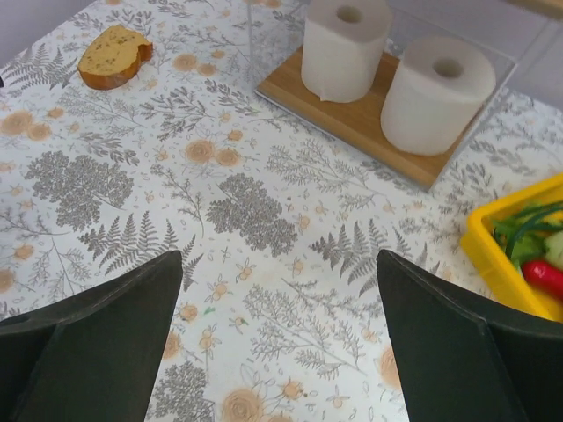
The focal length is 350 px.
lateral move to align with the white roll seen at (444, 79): right 0.186 meters
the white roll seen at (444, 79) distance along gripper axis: 0.290 meters
